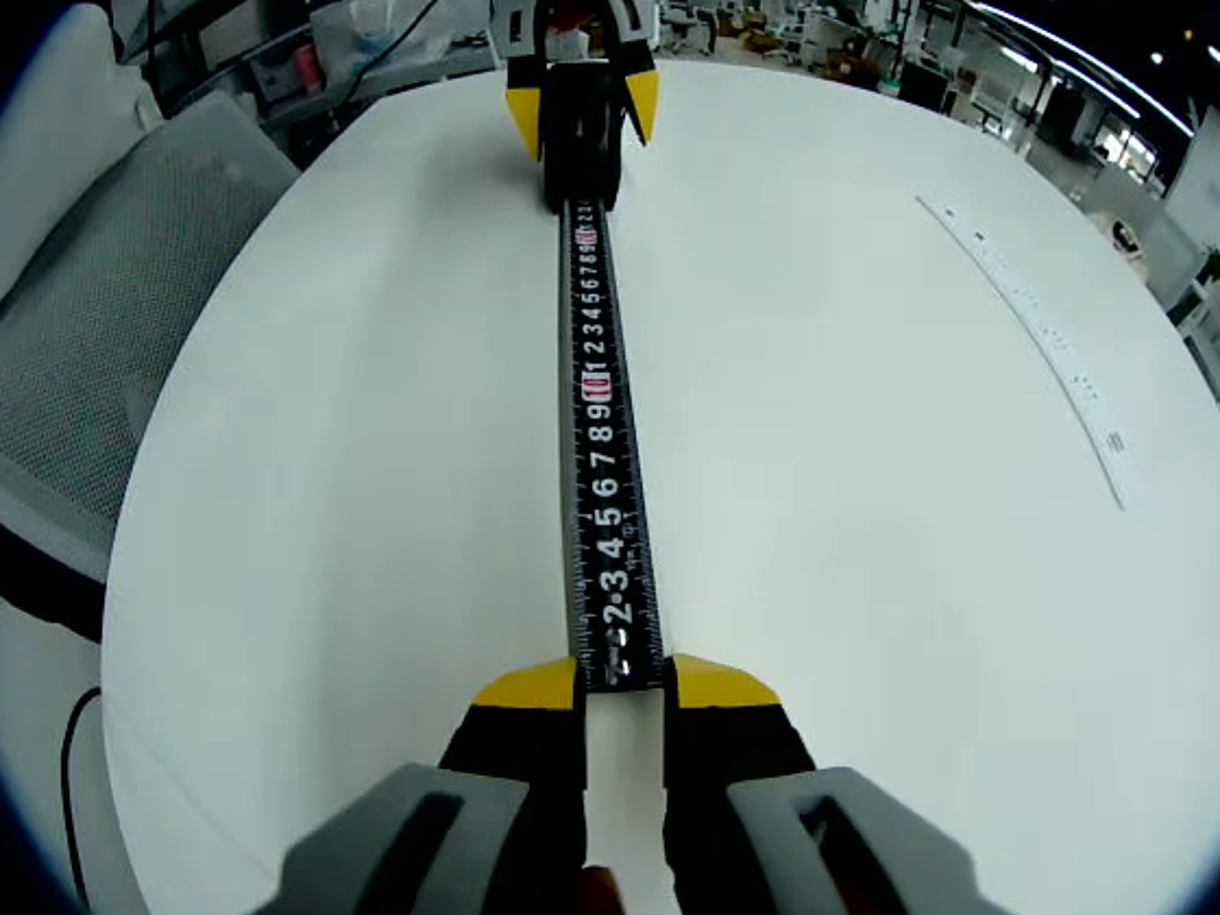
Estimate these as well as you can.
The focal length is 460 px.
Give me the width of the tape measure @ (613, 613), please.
Maybe 2.4 cm.

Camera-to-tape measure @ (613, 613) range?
The depth is 12.1 cm.

